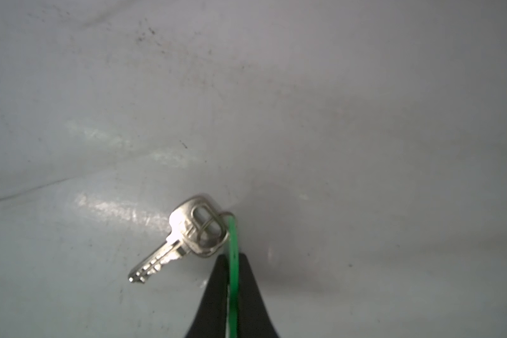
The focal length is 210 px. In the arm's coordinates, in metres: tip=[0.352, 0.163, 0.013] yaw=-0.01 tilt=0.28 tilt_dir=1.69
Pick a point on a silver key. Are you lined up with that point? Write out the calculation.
Silver key: pixel (194, 230)
Spot straight below the gripper: (228, 263)
Gap right in the image ≈ -0.015 m
Gap up in the image ≈ 0.015 m
Image right, in the arm's axes = (cos(yaw), sin(yaw)) = (cos(-0.01), sin(-0.01)) = (1.000, -0.010)
Image up, in the arm's axes = (-sin(yaw), cos(yaw)) = (0.010, 1.000)
Move = gap right · image right + gap up · image up = -0.015 · (1.000, -0.010) + 0.015 · (0.010, 1.000) = (-0.015, 0.015) m
New position = tip + move = (0.352, 0.163) + (-0.015, 0.015) = (0.337, 0.178) m
Distance to move = √((-0.015)² + 0.015²) = 0.021 m
Lined up (within 0.02 m)? 0.021 ≥ 0.02, so no
